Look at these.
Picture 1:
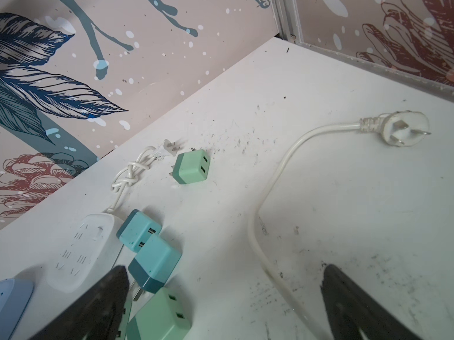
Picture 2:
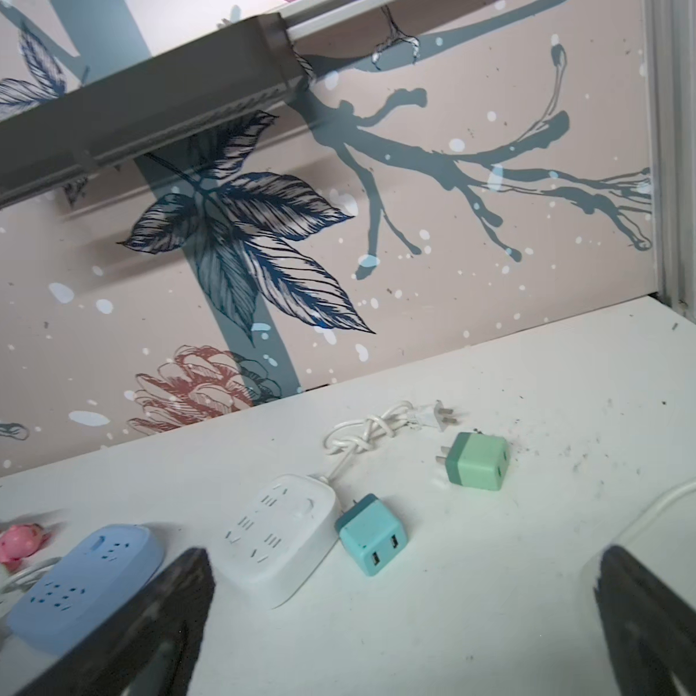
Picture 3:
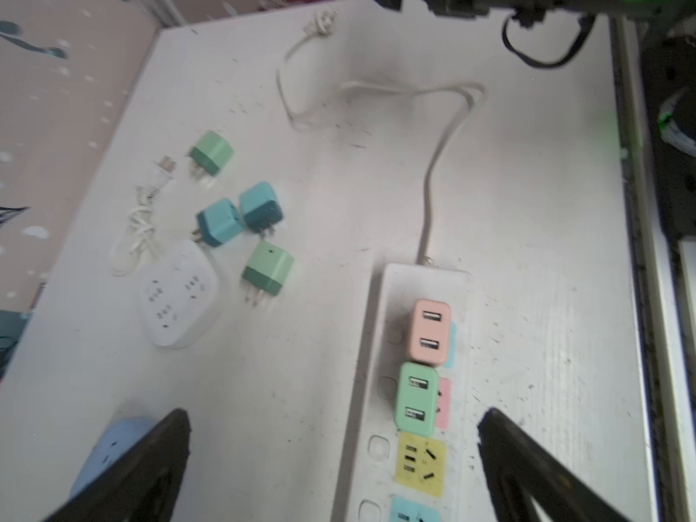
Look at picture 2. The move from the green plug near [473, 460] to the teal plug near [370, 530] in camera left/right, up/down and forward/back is 0.086 metres to the left, 0.042 metres down and 0.031 metres back.
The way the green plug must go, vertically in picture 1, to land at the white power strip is down.
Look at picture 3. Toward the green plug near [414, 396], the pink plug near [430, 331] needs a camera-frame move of 0.013 metres to the left, 0.038 metres down and 0.010 metres back.
